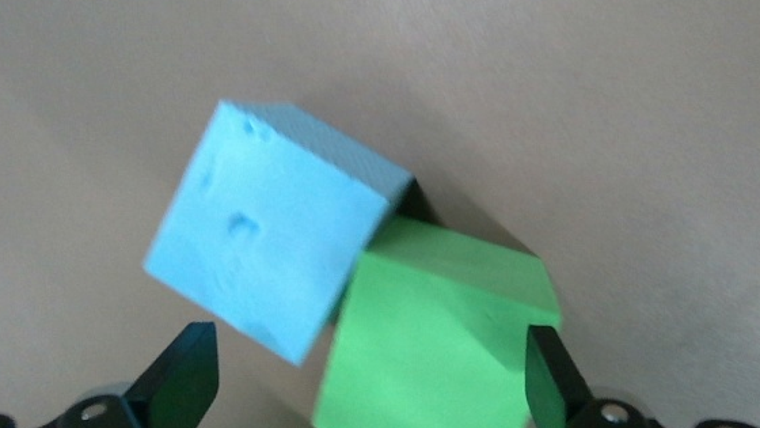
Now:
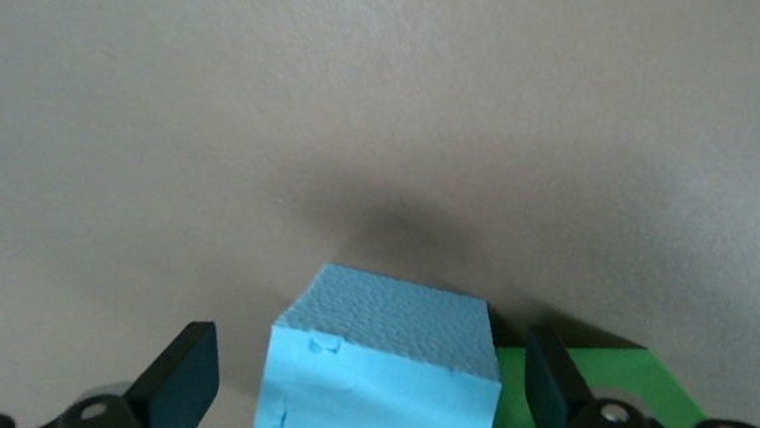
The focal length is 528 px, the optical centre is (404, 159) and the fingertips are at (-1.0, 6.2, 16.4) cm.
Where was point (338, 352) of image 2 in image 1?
[266, 138]
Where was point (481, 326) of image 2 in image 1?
[396, 179]
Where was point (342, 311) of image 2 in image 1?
[284, 123]
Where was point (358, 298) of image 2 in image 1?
[303, 125]
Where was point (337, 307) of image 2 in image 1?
[281, 120]
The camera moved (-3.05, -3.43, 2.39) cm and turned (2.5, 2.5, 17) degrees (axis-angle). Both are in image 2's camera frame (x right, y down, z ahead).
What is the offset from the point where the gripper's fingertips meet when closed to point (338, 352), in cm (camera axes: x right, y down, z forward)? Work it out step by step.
In image 1: (266, 138)
Lens distortion: small
With the camera's turn undone = (266, 138) rotated by (-2.5, -2.5, -17) degrees = (245, 206)
Parallax in y = 206 − 352 = -146 px
Pixels from centre = 206 − 159 = 47 px
Depth = (focal length × move down − pixels from centre × move ahead) / parallax = (528 × (-3.43) − 47 × 2.39) / (-146) = (-1811.04 − 112.33) / (-146) = -1923.37 / (-146) = 13.2 cm
Right of the camera = (x − centre x) × depth / focal length = (338 − 404) × 13.2 / 528 = -1.6 cm
Down from the camera = (y − centre y) × depth / focal length = (352 − 159) × 13.2 / 528 = 4.8 cm
From the fingertips = (right, down, depth) − fingertips = (-1.6, 4.8, 13.2) − (-1.0, 6.2, 16.4) = (-0.6, -1.4, -3.2) cm
If I closed now, would that point be between the fingertips? maybe
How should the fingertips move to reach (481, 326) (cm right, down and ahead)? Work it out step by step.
In image 1: (396, 179)
Lens distortion: small
With the camera's turn undone = (396, 179) rotated by (-2.5, -2.5, -17) degrees = (383, 207)
Parallax in y = 207 − 326 = -119 px
Pixels from centre = 207 − 159 = 48 px
Depth = (focal length × move down − pixels from centre × move ahead) / parallax = (528 × (-3.43) − 48 × 2.39) / (-119) = (-1811.04 − 114.72) / (-119) = -1925.76 / (-119) = 16.2 cm
Right of the camera = (x − centre x) × depth / focal length = (481 − 404) × 16.2 / 528 = 2.4 cm
Down from the camera = (y − centre y) × depth / focal length = (326 − 159) × 16.2 / 528 = 5.1 cm
From the fingertips = (right, down, depth) − fingertips = (2.4, 5.1, 16.2) − (-1.0, 6.2, 16.4) = (3.4, -1.1, -0.2) cm
If I closed now, would that point be between the fingertips? maybe
